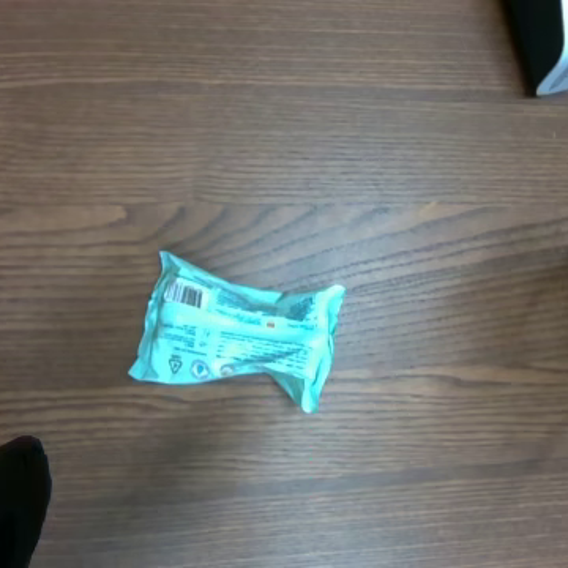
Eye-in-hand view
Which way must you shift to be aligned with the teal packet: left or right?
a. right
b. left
b. left
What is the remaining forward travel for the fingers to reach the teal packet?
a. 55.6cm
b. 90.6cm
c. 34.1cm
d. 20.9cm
d. 20.9cm
